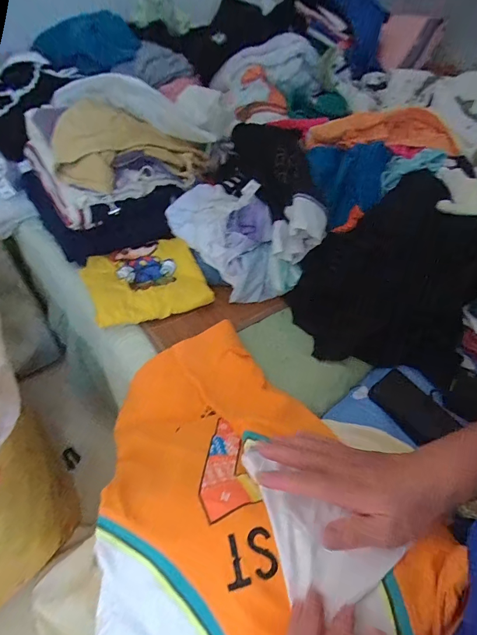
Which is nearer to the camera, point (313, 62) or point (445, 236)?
point (445, 236)

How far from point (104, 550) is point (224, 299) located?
0.442 metres

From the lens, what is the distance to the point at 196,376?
55.4cm

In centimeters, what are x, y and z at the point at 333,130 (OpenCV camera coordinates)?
(22.9, -45.1, 84.9)

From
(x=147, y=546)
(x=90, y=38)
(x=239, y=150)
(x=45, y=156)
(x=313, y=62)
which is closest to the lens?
(x=147, y=546)

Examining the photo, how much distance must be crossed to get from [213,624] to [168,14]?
1.448 meters

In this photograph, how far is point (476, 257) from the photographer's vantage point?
662 millimetres

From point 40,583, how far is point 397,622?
0.696 m

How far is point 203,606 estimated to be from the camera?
0.302 m

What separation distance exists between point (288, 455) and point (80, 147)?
24.46 inches

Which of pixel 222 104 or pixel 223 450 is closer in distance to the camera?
pixel 223 450

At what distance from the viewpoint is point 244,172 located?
740mm

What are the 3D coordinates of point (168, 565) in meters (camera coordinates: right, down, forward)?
(-0.062, 0.222, 0.315)

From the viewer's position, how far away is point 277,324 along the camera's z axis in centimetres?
65.8

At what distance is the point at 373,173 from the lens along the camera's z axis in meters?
0.735

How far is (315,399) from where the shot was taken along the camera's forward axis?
1.861 ft

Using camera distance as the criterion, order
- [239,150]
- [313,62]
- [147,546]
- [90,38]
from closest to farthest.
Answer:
[147,546] < [239,150] < [90,38] < [313,62]

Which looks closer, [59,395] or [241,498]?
[241,498]

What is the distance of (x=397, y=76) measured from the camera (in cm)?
115.0

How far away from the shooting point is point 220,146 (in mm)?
767

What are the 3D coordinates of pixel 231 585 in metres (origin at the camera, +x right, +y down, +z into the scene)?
(-0.006, 0.231, 0.302)

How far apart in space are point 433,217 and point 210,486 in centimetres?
60.6

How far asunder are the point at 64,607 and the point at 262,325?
66.0 cm
